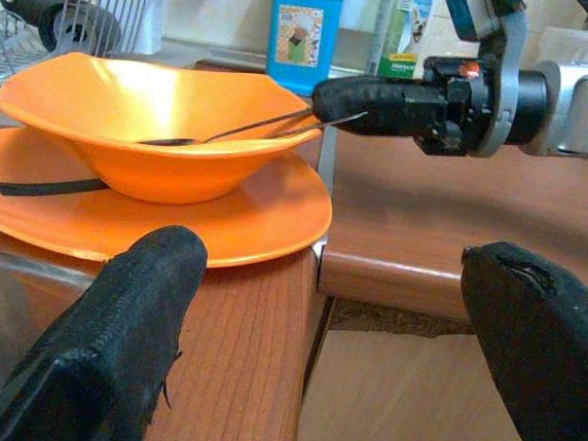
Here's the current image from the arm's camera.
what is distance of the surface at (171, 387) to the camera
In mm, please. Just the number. 155
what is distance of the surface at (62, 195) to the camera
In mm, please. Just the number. 242
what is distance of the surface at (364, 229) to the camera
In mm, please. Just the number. 286
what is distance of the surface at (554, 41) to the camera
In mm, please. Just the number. 643
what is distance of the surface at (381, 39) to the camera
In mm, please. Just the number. 615
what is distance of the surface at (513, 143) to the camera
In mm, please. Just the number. 271
